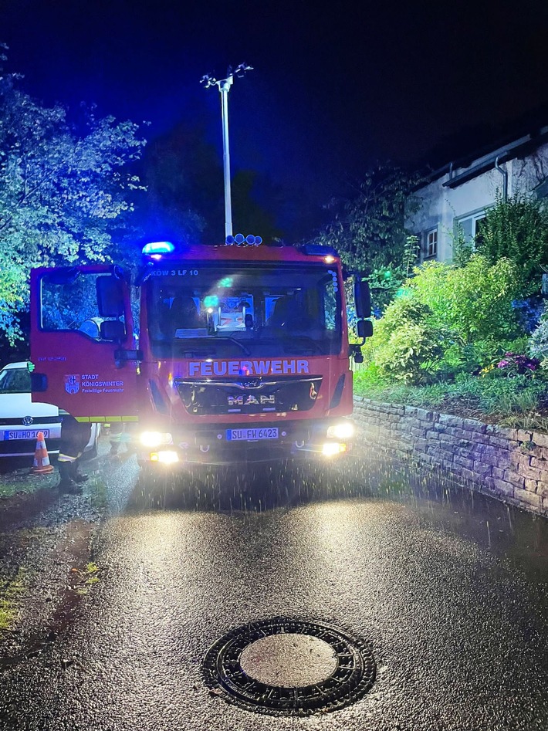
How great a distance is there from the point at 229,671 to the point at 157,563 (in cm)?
178

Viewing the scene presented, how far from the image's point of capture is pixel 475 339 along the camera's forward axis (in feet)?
38.2

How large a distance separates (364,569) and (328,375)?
9.41 feet

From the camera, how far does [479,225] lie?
14.2 metres

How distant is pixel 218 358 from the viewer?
21.9ft

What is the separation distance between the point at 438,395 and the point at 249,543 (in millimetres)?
5095

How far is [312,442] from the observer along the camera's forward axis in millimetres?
7043

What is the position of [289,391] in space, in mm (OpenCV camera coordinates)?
(193, 320, 6934)

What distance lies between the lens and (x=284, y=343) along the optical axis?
6.97 meters

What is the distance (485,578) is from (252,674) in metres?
2.14

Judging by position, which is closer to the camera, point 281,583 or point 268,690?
point 268,690

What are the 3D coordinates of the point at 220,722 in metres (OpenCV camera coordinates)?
(-0.26, 1.74, 2.78)

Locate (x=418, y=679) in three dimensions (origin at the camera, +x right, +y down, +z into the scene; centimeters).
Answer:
(78, 170, 308)

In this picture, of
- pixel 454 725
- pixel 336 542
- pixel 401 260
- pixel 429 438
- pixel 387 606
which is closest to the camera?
pixel 454 725

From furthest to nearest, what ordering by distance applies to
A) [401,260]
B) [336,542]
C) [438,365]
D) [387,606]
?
[401,260], [438,365], [336,542], [387,606]

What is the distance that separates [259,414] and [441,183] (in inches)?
538

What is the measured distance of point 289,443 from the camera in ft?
22.9

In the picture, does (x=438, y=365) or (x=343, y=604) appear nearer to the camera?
(x=343, y=604)

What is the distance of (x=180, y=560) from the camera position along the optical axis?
4875 mm

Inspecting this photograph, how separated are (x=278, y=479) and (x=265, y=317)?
7.62 ft

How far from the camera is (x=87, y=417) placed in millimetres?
8148

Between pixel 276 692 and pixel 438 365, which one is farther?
pixel 438 365

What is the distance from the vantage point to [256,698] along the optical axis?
2.95 m
